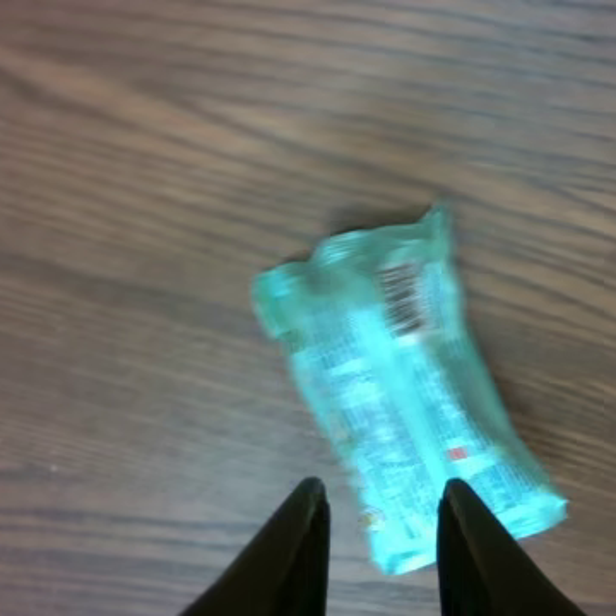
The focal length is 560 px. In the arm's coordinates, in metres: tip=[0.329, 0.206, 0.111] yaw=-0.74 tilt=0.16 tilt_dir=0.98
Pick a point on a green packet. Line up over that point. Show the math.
Green packet: at (360, 307)
Where the gripper would land: (388, 338)
Error right in the picture ≈ -0.009 m
Error up in the picture ≈ 0.010 m
Picture right, in the arm's axes = (cos(yaw), sin(yaw)) = (cos(-0.74), sin(-0.74)) = (0.738, -0.674)
Picture up, in the arm's axes = (-sin(yaw), cos(yaw)) = (0.674, 0.738)
Move = error right × picture right + error up × picture up = -0.009 × (0.738, -0.674) + 0.010 × (0.674, 0.738) = (0.000, 0.013) m
Target = tip + move = (0.329, 0.206) + (0.000, 0.013) = (0.329, 0.219) m
Length of the move = √(0.000² + 0.013²) = 0.013 m
Lined up before moving (within 0.02 m)? 0.013 < 0.02, so yes
